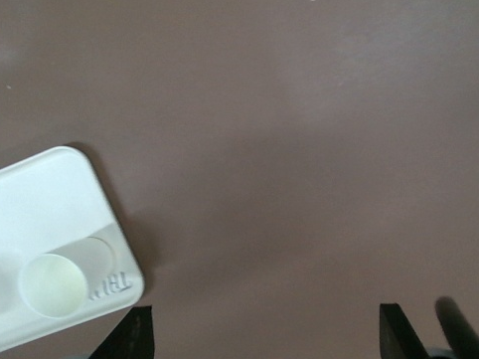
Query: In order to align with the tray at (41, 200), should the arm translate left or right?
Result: left
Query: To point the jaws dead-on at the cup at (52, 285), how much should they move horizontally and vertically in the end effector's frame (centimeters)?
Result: left by 26.1 cm / down by 10.4 cm
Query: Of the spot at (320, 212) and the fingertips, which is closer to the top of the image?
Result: the spot at (320, 212)
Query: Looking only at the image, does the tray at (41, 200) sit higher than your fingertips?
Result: yes
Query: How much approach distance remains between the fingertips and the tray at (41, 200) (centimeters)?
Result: 32.5 cm
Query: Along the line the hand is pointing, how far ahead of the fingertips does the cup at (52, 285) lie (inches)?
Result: 10.4 in
